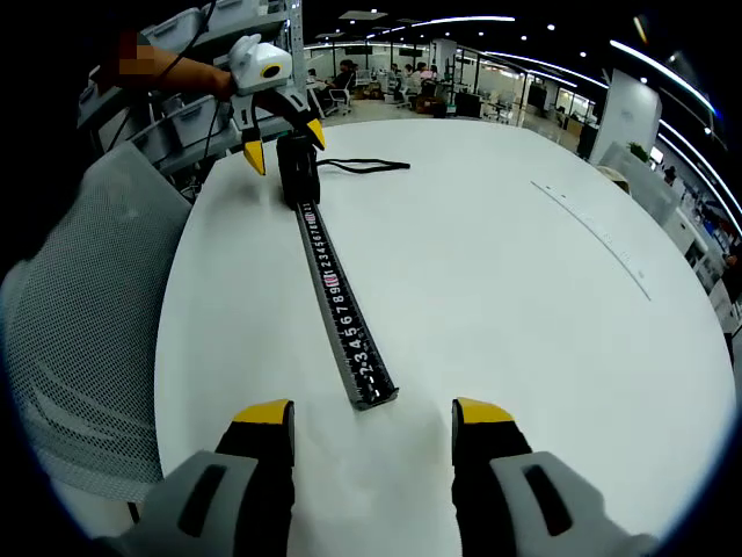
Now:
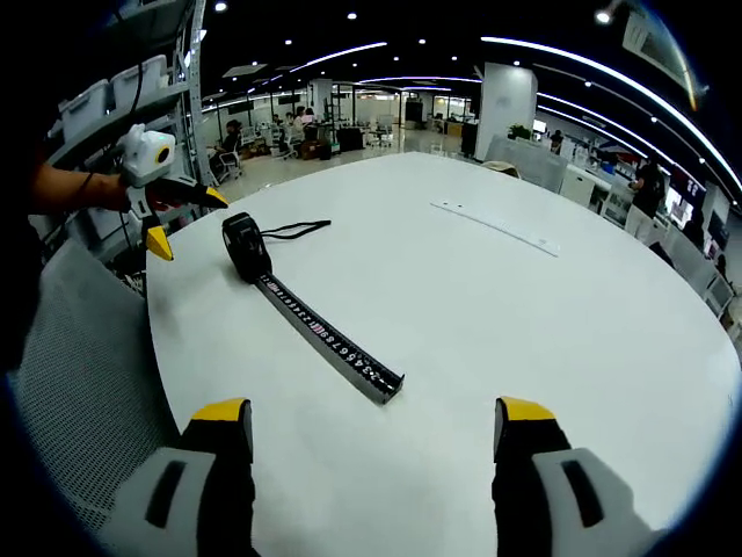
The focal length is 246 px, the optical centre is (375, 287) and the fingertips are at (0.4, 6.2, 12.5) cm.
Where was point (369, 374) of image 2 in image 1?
[360, 364]
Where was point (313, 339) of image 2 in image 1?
[320, 292]
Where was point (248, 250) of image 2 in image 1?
[295, 170]
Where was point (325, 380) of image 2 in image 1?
[314, 349]
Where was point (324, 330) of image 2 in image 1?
[337, 284]
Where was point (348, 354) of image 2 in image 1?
[349, 326]
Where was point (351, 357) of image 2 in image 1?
[350, 333]
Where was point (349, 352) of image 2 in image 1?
[352, 324]
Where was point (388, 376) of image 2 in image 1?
[381, 377]
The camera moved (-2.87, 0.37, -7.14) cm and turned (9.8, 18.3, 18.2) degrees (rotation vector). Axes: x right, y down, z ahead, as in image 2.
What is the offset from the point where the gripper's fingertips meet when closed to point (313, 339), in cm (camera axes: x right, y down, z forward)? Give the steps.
Match in image 1: (320, 292)
Lens distortion: small
With the camera's turn undone = (320, 292) rotated by (-9.8, -18.3, -18.2) degrees = (239, 372)
Disparity in x = 239 - 313 = -74 px
Pixels from centre = 239 - 375 = -136 px
Depth = (focal length * move right - pixels from centre * move ahead) / disparity = (246 * (-2.87) - (-136) * (-7.14)) / (-74) = (-706.02 - 971.04) / (-74) = -1677.06 / (-74) = 22.7 cm
Right of the camera ~ -5.9 cm
Down from the camera ~ 5.0 cm
Offset = (right, down, depth) - fingertips = (-5.9, 5.0, 22.7) - (0.4, 6.2, 12.5) = (-6.3, -1.2, 10.2) cm
Would the fingertips close on that exact spot? no
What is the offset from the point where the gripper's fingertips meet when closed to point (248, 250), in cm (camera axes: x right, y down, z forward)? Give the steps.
Match in image 1: (295, 170)
Lens distortion: large, but it has little effect on this depth
With the camera's turn undone = (295, 170) rotated by (-9.8, -18.3, -18.2) degrees = (171, 248)
Disparity in x = 171 - 248 = -77 px
Pixels from centre = 171 - 375 = -204 px
Depth = (focal length * move right - pixels from centre * move ahead) / disparity = (246 * (-2.87) - (-204) * (-7.14)) / (-77) = (-706.02 - 1456.56) / (-77) = -2162.58 / (-77) = 28.1 cm
Right of the camera ~ -16.0 cm
Down from the camera ~ -4.7 cm
Offset = (right, down, depth) - fingertips = (-16.0, -4.7, 28.1) - (0.4, 6.2, 12.5) = (-16.4, -10.9, 15.6) cm
Would the fingertips close on that exact spot? no
